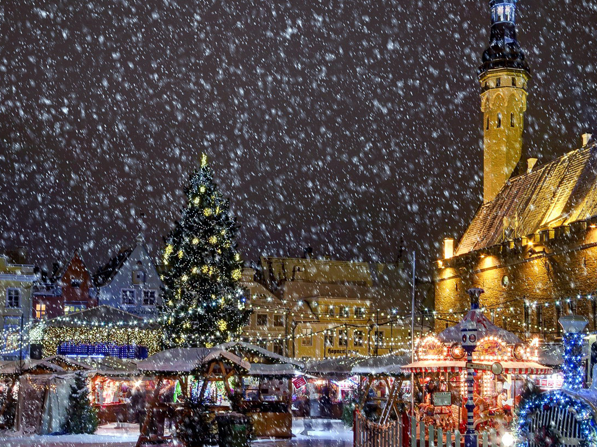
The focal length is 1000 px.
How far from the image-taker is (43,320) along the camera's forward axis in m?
63.2

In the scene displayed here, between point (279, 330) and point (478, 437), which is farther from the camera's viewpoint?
point (279, 330)

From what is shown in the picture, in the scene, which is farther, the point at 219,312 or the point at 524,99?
the point at 524,99

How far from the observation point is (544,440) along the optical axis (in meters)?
14.4

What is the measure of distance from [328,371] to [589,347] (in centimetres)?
2133

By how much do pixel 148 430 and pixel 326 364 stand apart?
12.8 m

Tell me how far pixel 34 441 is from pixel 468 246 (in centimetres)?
3624

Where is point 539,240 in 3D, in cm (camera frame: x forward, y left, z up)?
(4832, -1187, -86)

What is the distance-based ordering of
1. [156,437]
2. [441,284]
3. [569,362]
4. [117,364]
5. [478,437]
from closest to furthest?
[569,362], [478,437], [156,437], [117,364], [441,284]

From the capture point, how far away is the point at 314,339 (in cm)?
7817

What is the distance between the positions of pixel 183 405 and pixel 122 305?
160 ft

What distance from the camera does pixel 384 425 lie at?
22446 millimetres

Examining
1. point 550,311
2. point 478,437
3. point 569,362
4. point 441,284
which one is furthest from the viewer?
point 441,284

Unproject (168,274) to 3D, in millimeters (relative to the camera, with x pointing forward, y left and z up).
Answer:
(52227, 6613, -2601)

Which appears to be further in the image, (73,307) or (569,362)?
(73,307)

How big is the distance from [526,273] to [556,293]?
3.77 meters

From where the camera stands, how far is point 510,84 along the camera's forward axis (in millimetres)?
62458

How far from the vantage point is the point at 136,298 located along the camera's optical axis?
76.6 m

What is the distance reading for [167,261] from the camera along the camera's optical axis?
52.2 metres

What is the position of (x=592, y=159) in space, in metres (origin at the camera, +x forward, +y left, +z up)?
(49.52, -14.91, 3.27)

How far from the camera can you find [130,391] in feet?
154

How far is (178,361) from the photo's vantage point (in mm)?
31395

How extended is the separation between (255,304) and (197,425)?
53.2m
